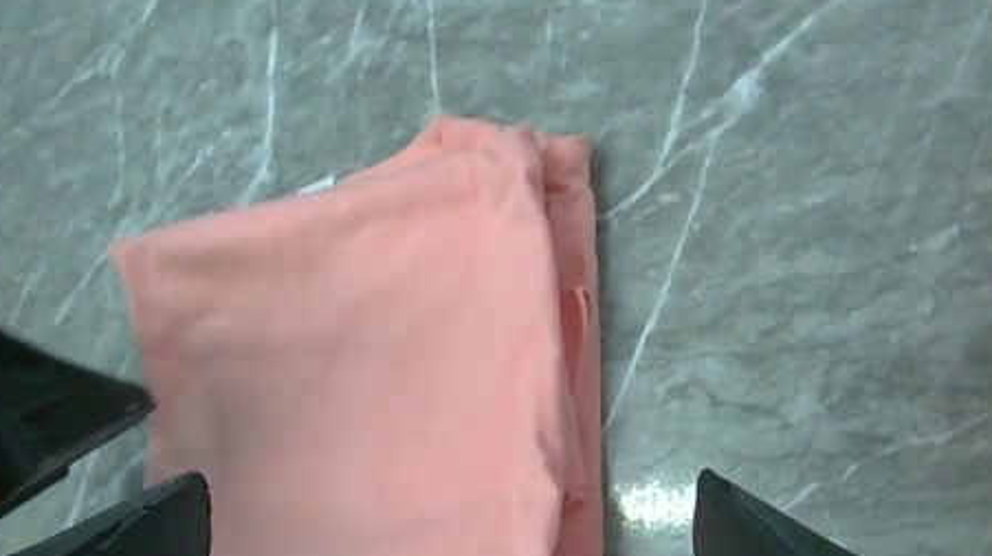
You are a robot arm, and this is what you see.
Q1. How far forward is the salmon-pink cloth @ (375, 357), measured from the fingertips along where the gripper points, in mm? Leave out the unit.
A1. 182

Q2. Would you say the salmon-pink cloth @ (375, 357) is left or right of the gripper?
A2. left

